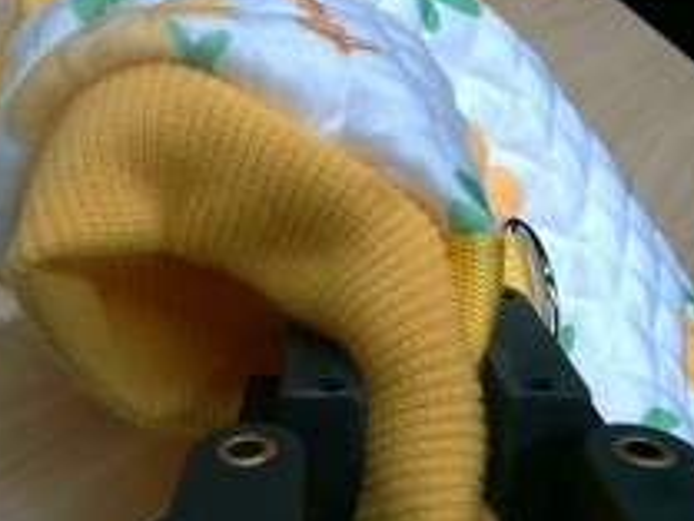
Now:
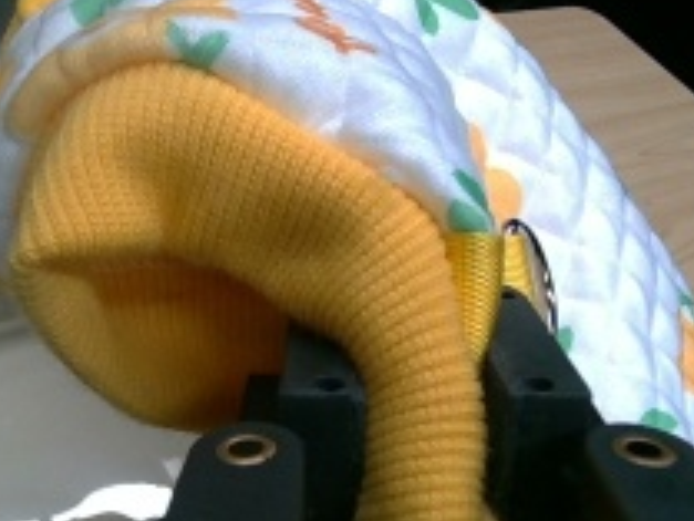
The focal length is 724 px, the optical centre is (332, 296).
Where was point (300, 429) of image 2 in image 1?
on the gripper
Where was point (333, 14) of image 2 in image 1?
moved
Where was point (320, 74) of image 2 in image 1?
moved
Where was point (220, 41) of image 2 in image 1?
moved
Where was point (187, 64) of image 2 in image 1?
moved
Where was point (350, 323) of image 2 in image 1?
moved
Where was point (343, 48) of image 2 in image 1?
moved
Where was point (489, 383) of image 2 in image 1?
on the gripper
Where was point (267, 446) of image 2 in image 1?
on the gripper
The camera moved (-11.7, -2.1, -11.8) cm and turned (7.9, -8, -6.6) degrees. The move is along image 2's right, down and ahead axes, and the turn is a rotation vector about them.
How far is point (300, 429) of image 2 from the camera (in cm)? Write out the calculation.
Match in image 1: it moves with the camera, so can't triangulate
Depth by eye ~ 7.7 cm
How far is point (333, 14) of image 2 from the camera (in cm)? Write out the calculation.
Match in image 1: it moved, so can't triangulate
Depth by eye ~ 9.3 cm
